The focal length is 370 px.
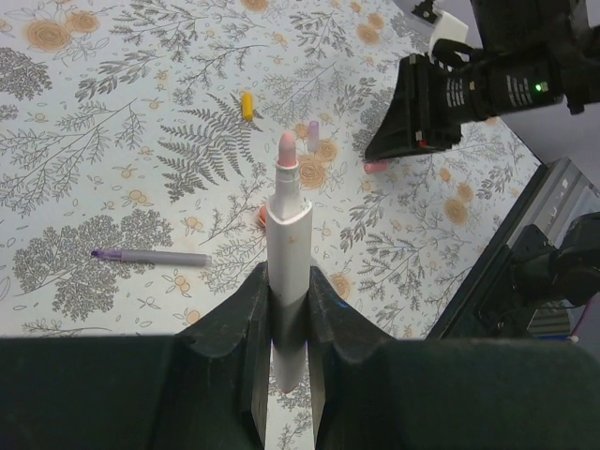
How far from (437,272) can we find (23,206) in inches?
17.62

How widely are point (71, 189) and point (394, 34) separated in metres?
0.527

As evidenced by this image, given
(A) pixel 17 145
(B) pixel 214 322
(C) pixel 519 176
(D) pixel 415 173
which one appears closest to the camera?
(B) pixel 214 322

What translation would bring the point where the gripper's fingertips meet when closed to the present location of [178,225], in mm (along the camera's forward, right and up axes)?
(215, -112, 21)

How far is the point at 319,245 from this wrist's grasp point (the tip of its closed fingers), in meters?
0.265

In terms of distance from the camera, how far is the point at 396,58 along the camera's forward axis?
1.871ft

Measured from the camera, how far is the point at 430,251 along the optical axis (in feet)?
1.530

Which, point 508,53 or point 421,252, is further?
point 421,252

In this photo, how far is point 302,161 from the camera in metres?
0.442

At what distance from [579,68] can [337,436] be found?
0.345 meters

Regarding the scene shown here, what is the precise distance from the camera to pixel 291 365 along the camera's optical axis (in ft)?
0.421

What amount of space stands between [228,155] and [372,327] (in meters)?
0.354

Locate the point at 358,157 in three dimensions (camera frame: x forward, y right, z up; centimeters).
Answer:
(47.6, 8.5, 9.1)

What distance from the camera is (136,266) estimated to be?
338mm

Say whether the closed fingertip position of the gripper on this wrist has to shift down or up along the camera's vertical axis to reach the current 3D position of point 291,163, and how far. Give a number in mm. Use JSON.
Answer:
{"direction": "up", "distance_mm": 32}

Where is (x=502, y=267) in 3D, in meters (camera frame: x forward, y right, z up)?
(0.494, 0.285, -0.053)

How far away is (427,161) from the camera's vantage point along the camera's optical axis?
51.9 centimetres

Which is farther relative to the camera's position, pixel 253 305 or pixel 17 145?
pixel 17 145

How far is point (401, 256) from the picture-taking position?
448 mm

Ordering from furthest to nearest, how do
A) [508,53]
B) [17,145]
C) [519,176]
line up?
[519,176] > [17,145] > [508,53]

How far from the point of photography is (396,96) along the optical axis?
40.8cm

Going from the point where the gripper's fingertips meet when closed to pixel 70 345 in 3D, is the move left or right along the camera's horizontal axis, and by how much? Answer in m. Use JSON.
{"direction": "left", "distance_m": 0.019}

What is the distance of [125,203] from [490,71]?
0.367 m

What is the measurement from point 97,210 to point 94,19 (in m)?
0.231

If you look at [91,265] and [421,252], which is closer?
[91,265]

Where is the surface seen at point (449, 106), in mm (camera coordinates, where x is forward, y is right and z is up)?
(370, 159, 124)

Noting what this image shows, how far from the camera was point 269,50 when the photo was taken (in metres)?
0.484
